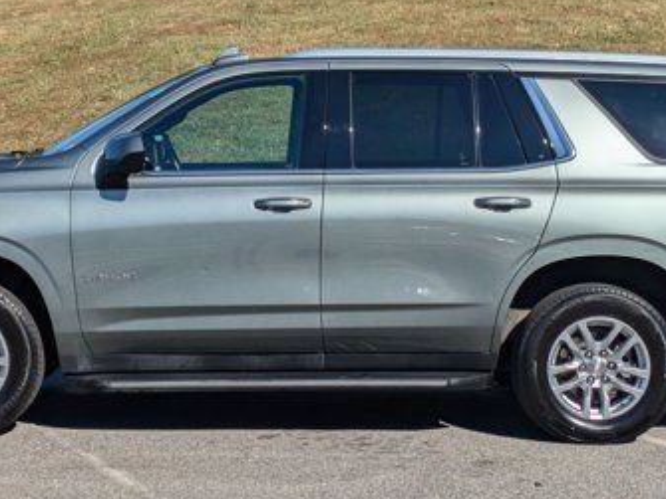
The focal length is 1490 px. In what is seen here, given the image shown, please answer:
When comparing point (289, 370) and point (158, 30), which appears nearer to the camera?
point (289, 370)

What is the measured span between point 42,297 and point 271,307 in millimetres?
1152

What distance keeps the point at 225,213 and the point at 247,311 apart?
1.63ft

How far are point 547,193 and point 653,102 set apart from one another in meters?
0.77

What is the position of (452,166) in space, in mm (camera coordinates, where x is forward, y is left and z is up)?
(7530, -604, 422)

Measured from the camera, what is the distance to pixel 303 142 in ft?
24.9

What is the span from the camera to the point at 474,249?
7.39 meters

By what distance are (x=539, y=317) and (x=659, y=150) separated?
1.06m

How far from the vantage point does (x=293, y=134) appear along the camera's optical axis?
763 centimetres

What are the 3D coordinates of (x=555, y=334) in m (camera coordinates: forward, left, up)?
(7.46, -1.12, -0.43)

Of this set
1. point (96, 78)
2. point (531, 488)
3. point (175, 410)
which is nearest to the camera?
point (531, 488)

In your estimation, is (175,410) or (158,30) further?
(158,30)

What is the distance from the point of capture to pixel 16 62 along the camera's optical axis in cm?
2251

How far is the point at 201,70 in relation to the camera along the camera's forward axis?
304 inches

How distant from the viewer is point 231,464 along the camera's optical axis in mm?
7043

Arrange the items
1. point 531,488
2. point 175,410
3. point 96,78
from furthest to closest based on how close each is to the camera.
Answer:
point 96,78
point 175,410
point 531,488

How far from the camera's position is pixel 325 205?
24.2ft

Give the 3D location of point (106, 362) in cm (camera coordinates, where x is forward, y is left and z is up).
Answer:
(748, 114, -57)

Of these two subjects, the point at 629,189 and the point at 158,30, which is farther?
the point at 158,30

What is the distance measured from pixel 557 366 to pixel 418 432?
0.85 m

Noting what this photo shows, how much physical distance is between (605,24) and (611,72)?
48.2 feet

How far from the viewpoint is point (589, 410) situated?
7.50 meters

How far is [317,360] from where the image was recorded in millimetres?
7473
